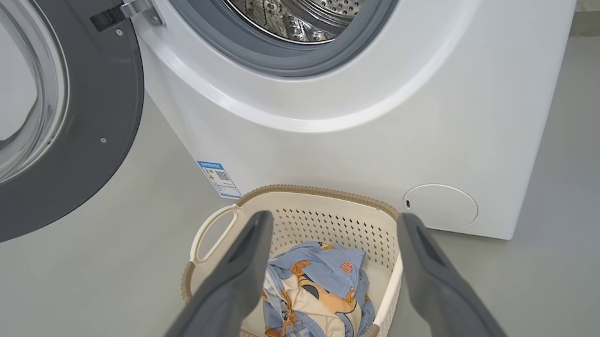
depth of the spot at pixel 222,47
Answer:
0.429 m
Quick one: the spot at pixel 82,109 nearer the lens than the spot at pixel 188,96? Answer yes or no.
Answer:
yes
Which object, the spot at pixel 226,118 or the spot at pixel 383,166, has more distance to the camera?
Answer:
the spot at pixel 226,118
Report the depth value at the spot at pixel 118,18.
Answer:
0.406 m
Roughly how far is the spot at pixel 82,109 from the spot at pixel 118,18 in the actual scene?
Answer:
0.125 m
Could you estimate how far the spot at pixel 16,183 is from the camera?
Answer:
0.417 m
